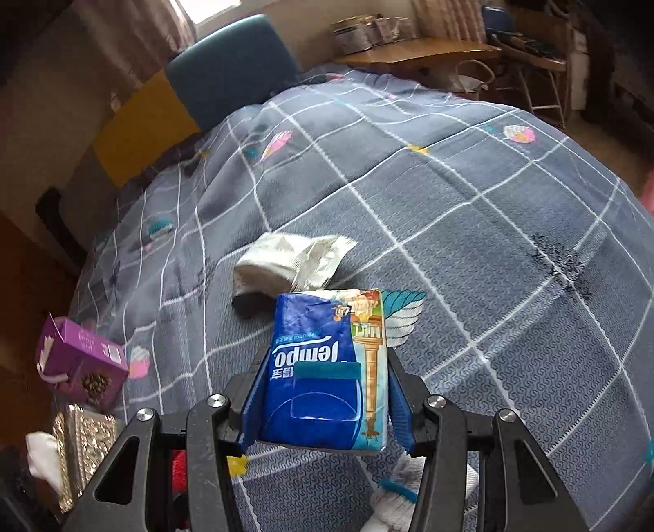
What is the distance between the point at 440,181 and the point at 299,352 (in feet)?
0.756

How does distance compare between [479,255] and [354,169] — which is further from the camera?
[354,169]

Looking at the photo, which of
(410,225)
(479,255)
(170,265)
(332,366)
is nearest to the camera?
(332,366)

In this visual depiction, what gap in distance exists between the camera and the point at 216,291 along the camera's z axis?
0.268 m

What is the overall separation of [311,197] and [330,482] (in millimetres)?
286

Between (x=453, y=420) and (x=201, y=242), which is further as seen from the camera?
(x=201, y=242)

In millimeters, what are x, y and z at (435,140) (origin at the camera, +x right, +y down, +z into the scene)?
(145, -191, 266)

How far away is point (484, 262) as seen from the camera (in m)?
0.176

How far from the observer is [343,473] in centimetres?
14.0

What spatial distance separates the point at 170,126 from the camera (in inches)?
23.12

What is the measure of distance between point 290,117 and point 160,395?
0.462 meters

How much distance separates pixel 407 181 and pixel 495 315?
0.165 metres

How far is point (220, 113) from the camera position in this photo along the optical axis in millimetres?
616

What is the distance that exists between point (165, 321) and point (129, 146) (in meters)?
0.769

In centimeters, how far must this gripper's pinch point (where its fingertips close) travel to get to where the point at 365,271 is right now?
10.6

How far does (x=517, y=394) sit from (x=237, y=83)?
938 millimetres

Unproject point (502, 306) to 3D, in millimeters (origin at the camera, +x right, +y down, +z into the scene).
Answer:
(135, 15, 155)

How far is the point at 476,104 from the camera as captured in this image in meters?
0.298

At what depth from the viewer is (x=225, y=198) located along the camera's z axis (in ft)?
1.153

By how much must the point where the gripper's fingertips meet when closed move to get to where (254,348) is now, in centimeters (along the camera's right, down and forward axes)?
(-6.6, 2.0, 9.1)

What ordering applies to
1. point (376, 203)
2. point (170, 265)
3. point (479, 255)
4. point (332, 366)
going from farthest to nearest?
point (170, 265)
point (376, 203)
point (479, 255)
point (332, 366)

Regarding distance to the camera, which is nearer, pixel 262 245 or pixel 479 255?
pixel 479 255

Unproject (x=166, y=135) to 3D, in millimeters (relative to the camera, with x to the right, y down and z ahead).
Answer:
(-529, -501, 600)

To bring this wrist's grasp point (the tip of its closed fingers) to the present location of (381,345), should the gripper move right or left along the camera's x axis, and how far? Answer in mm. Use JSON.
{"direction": "right", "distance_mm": 22}

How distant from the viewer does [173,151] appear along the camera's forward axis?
24.60 inches

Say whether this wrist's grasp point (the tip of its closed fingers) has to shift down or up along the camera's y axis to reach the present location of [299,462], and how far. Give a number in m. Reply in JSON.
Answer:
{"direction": "down", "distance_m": 0.096}

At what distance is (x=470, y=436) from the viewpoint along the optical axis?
65 mm
